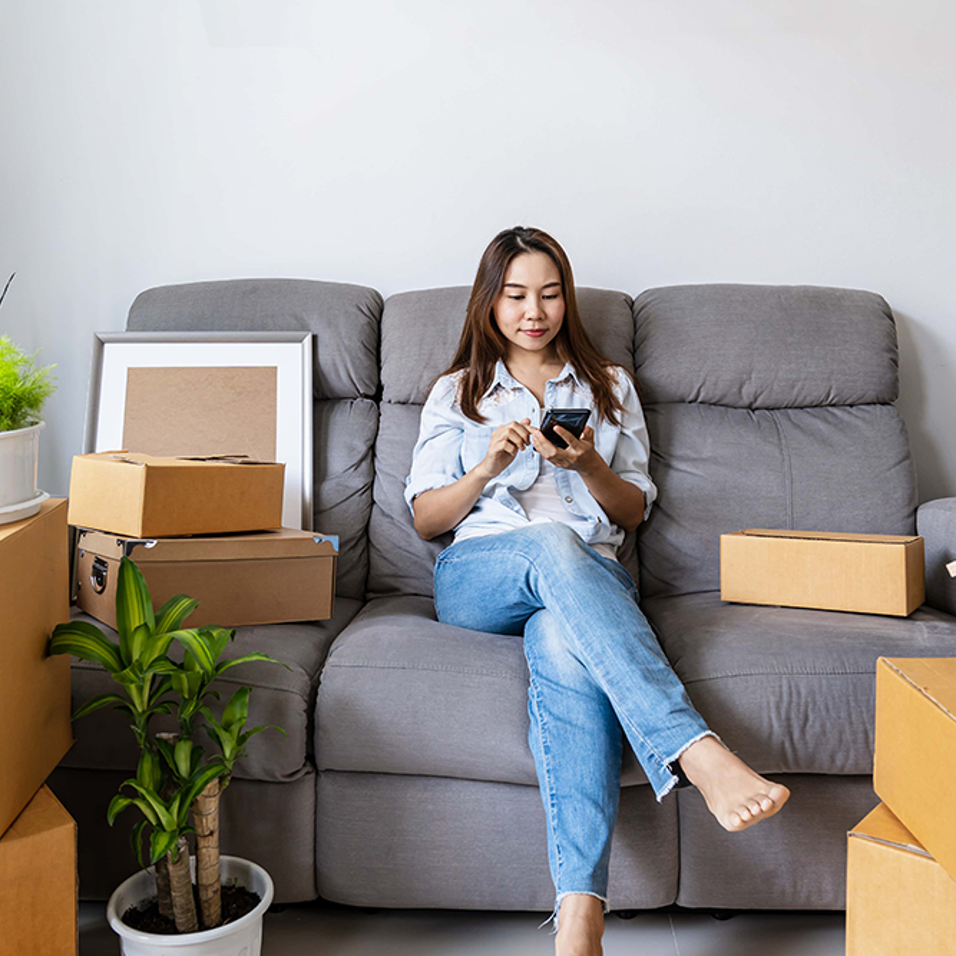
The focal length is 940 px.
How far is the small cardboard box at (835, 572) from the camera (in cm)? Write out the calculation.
Opposite edges: (720, 567), (924, 577)
Physical size ~ 35.8 cm
Size in pixels = sqrt((924 - 720)**2 + (577 - 567)**2) = 204 px
Depth = focal length * physical size / size in pixels = 940 * 35.8 / 204 = 165.0 cm
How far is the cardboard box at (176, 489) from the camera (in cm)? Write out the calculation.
Opposite edges: (69, 490), (282, 505)
Physical size ~ 36.0 cm
Size in pixels = sqrt((282 - 69)**2 + (505 - 490)**2) = 214 px
Depth = focal length * physical size / size in pixels = 940 * 36.0 / 214 = 158.1 cm
